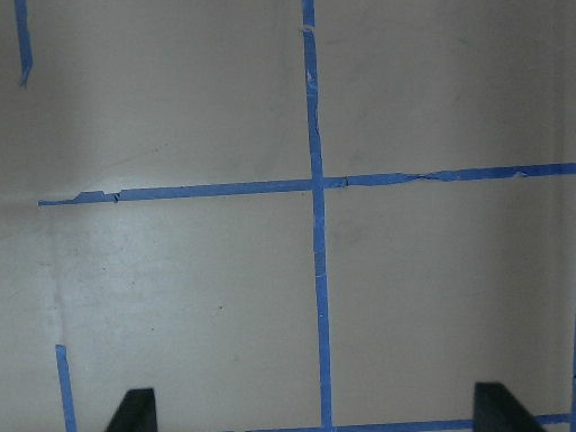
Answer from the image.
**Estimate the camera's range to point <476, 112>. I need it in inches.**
approx. 17.9 inches

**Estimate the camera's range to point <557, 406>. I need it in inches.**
approx. 19.9 inches

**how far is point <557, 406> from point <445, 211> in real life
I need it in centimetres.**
approx. 22.3 centimetres

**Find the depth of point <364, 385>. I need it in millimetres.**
approx. 498 millimetres

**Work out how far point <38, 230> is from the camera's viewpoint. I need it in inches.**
approx. 18.3 inches

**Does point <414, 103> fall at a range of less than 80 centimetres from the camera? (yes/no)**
yes

